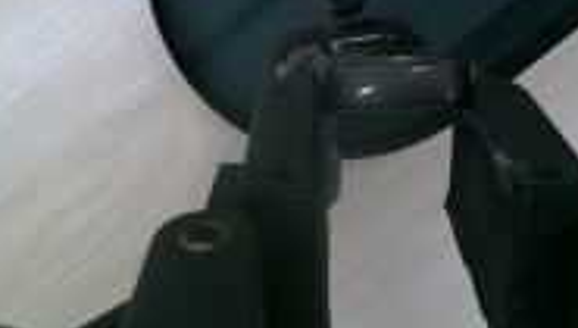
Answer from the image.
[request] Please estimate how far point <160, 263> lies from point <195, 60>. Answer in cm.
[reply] Around 21.9 cm, point to point.
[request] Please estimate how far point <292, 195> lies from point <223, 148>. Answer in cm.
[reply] Around 21.5 cm, point to point.
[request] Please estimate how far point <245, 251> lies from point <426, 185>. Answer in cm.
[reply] Around 24.0 cm, point to point.
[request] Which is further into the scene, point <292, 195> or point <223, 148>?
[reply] Point <223, 148>, it's more distant.
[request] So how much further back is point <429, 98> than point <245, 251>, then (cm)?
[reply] Roughly 4.4 cm.
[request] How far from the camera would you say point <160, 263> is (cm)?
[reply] 7.0 cm.
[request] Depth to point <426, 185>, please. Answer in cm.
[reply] Estimated at 30.3 cm.
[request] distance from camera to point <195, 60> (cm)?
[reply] Approximately 28.1 cm.
